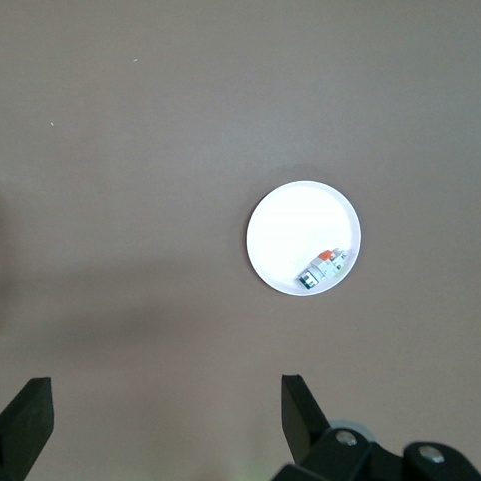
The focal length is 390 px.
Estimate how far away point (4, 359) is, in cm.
66.4
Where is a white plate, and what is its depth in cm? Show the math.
Position in the image: (303, 219)
Edge pixels: (303, 181), (303, 295)
Span in pixels = 295 - 181 = 114 px
Actual span ≈ 18.3 cm
Distance from the camera = focal length · actual span / span in pixels = 390 · 18.3 / 114 = 62.6 cm
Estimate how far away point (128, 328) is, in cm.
65.8
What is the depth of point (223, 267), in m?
0.65
